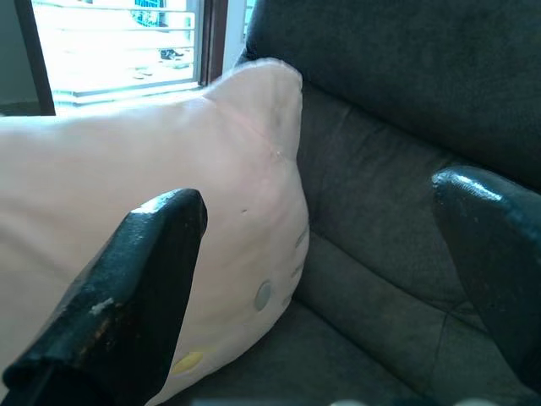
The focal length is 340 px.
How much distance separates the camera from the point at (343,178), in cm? about 49.2 centimeters
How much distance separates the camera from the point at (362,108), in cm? about 49.0 centimeters
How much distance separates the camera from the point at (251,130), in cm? about 36.6 centimeters
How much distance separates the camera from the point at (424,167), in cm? about 44.5 centimeters
